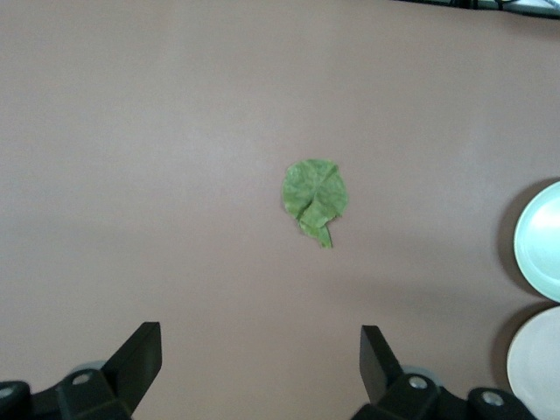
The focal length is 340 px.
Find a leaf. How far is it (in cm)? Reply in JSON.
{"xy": [313, 190], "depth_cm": 56.1}
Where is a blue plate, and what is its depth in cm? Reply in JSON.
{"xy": [537, 231], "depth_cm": 53.1}
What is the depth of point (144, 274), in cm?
59.8
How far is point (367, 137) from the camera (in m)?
0.555
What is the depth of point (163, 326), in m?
0.600
